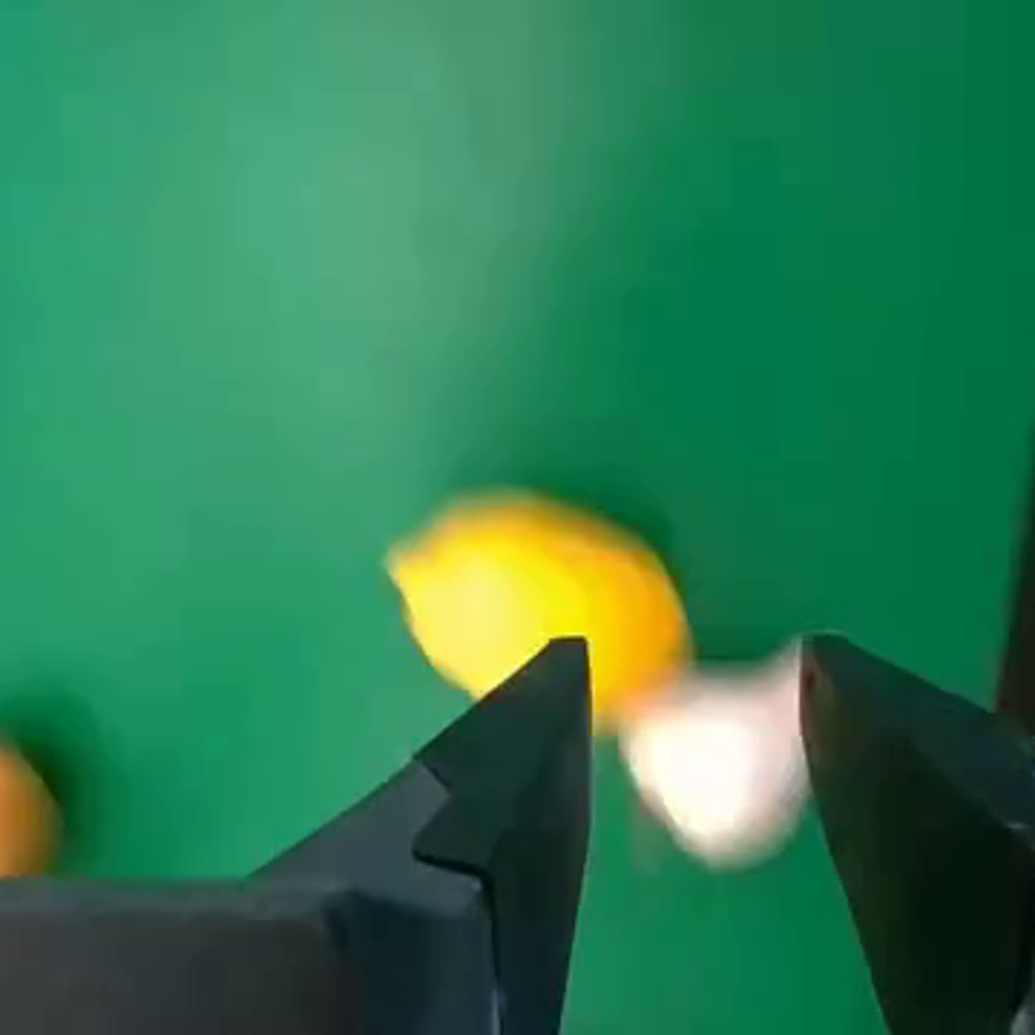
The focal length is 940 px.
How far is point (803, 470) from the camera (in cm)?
25.4
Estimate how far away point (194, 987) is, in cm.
3.6
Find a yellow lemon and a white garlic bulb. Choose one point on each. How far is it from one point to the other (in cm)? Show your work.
Yellow lemon: at (536, 590), depth: about 21.7 cm
White garlic bulb: at (717, 760), depth: about 23.5 cm
Gap across the image: about 6.3 cm
Depth gap = 23.5 - 21.7 = 1.8 cm
Distance = sqrt(gap across the image^2 + depth gap^2) = sqrt(6.3^2 + 1.8^2) = 6.6 cm
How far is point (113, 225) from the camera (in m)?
0.232
